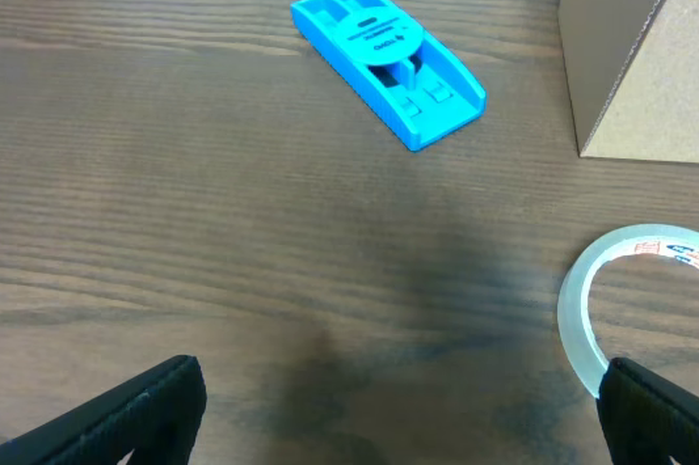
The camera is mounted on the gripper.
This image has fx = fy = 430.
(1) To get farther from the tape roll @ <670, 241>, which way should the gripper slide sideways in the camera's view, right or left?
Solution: left
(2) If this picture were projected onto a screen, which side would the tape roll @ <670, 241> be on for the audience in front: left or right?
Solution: right
